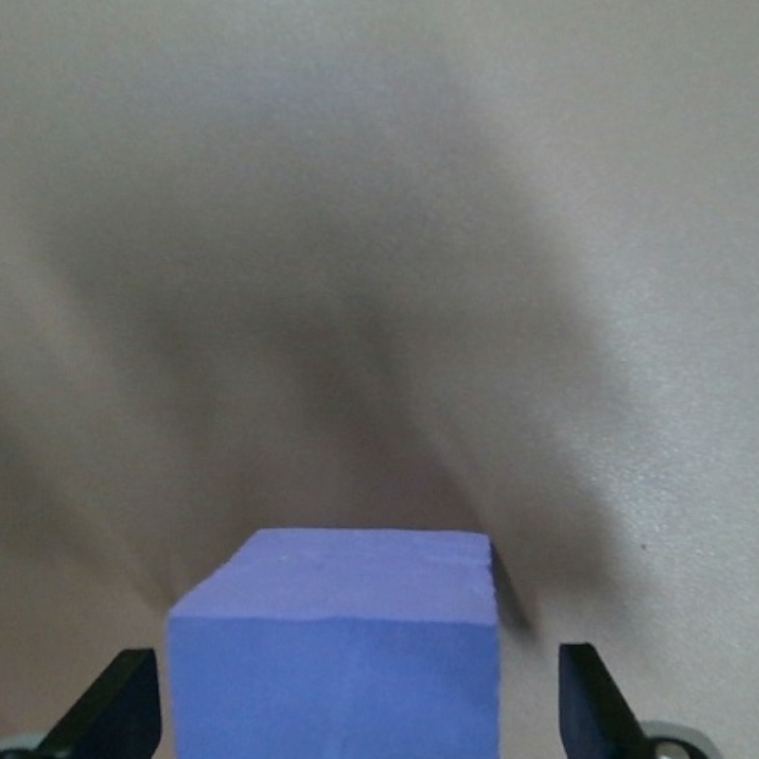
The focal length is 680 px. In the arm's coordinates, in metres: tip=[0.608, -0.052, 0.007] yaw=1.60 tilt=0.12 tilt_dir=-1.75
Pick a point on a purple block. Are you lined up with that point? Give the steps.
Purple block: pixel (335, 677)
Going straight down, the gripper lands at: (360, 654)
Error right in the image ≈ 0.003 m
Error up in the image ≈ 0.016 m (measured parallel to the ground, though from here the point appears below the landing spot)
Image right, in the arm's axes = (cos(yaw), sin(yaw)) = (cos(1.60), sin(1.60)) = (-0.029, 1.000)
Image up, in the arm's axes = (-sin(yaw), cos(yaw)) = (-1.000, -0.029)
Move = error right × image right + error up × image up = 0.003 × (-0.029, 1.000) + 0.016 × (-1.000, -0.029) = (-0.016, 0.003) m
New position = tip + move = (0.608, -0.052) + (-0.016, 0.003) = (0.592, -0.049) m
Distance to move = √((-0.016)² + 0.003²) = 0.016 m
Lined up (within 0.02 m)? 0.016 < 0.02, so yes
